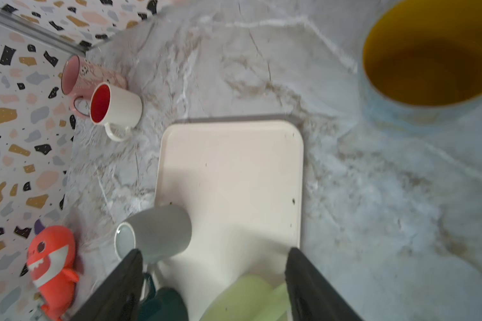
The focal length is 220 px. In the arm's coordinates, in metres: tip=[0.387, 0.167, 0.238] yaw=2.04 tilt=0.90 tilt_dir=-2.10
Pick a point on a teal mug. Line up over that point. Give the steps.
Teal mug: pixel (162, 313)
Where the gripper would land: (315, 220)
Error right in the image: about -0.226 m
Error up in the image: about -0.136 m
Image right, in the arm's axes = (cos(yaw), sin(yaw)) = (cos(2.04), sin(2.04)) = (-0.452, 0.892)
Image up, in the arm's axes = (-sin(yaw), cos(yaw)) = (-0.892, -0.452)
Move = error right * image right + error up * image up = -0.226 * (-0.452, 0.892) + (-0.136) * (-0.892, -0.452) = (0.223, -0.140) m
Target = tip + move = (0.387, 0.167) + (0.223, -0.140) = (0.610, 0.027) m
Length of the move = sqrt(0.223^2 + (-0.140)^2) = 0.263 m
Lined up before the move (within 0.02 m)? 0.263 >= 0.02, so no
